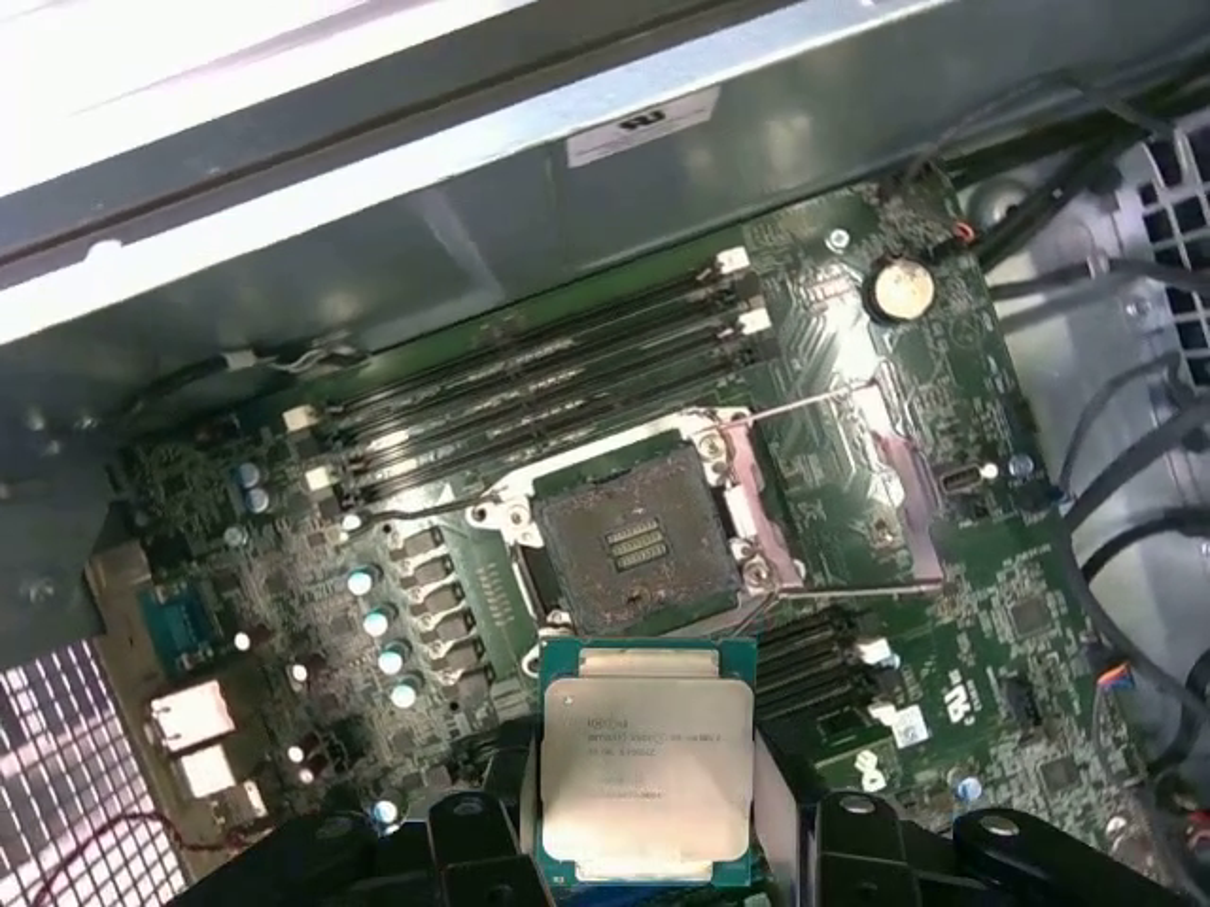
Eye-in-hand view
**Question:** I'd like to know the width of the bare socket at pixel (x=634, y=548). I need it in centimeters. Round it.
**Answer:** 6 centimetres

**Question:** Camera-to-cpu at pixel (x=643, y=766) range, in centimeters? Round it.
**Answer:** 15 centimetres

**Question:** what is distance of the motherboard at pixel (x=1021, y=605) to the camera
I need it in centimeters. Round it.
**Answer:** 26 centimetres

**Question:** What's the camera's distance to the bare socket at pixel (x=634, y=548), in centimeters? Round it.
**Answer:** 26 centimetres

